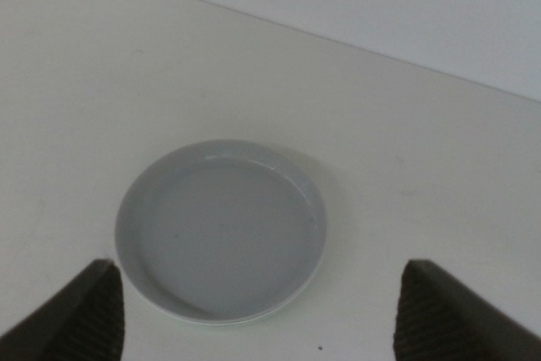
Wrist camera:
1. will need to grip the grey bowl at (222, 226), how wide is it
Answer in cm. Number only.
18
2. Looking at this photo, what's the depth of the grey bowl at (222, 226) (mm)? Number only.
516
